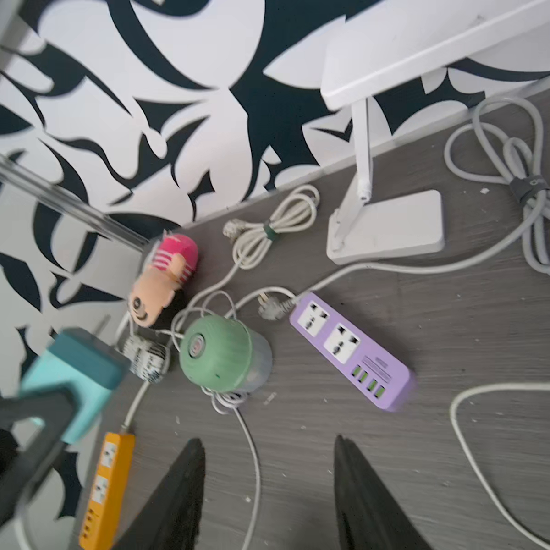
- Sideways, where's the purple power strip seen at (383, 379) compared to the fingertips? Reply in plain English.
- Approximately 0.111 meters right.
- Sideways, where's the teal plug seen at (80, 363) compared to the fingertips? Reply in plain English.
- Approximately 0.101 meters left.
- Sideways, where's the mint green grinder seen at (224, 352) compared to the fingertips? Reply in plain English.
- Approximately 0.061 meters left.
- The purple power strip seen at (383, 379): still ahead of the fingertips after they advance 0.089 meters in the direction they face? Write 1 for yes and 0 for no.
- 1
- 0.1 meters forward along the gripper axis — would that still leave it short of the mint green grinder seen at (224, 352)? Write 1 for yes and 0 for no.
- 1
- How far ahead of the fingertips, along the gripper's axis, is the teal plug seen at (80, 363)? Reply in plain English.
- Around 0.061 meters forward.
